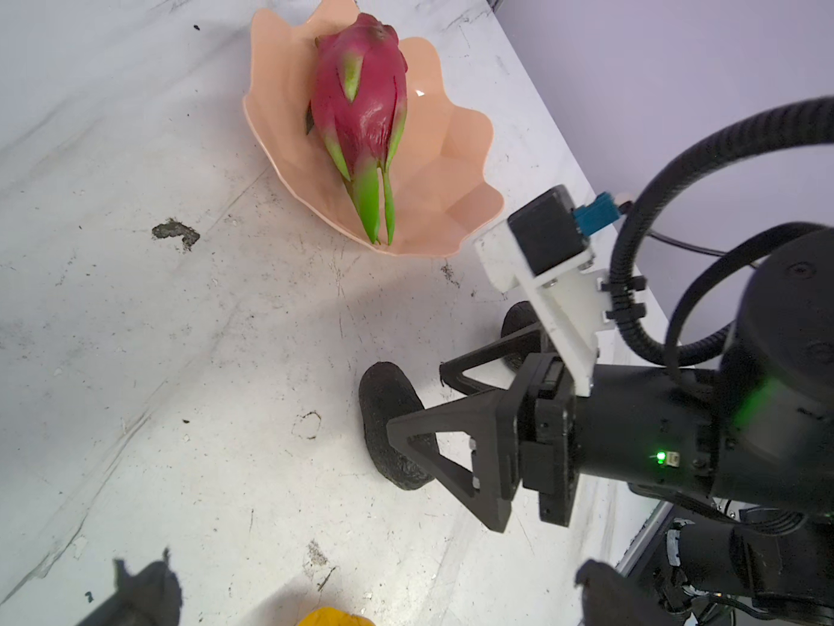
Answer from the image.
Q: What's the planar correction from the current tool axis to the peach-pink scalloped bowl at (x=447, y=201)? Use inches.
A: 2.4 inches right, 1.3 inches up
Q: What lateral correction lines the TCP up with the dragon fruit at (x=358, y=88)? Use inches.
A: 0.8 inches left
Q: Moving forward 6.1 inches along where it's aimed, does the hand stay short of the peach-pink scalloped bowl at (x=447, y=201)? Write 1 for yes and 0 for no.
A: 1
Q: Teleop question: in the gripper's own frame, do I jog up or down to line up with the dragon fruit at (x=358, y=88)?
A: up
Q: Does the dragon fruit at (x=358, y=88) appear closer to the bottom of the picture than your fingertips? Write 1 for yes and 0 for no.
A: 0
